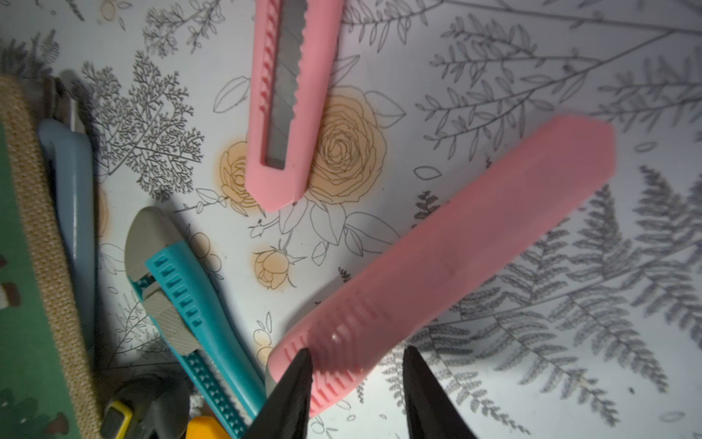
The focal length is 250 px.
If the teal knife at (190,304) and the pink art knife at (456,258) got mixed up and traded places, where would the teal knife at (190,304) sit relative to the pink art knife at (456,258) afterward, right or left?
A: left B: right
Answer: B: right
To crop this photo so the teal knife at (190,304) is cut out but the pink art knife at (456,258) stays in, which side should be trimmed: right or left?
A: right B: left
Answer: B: left
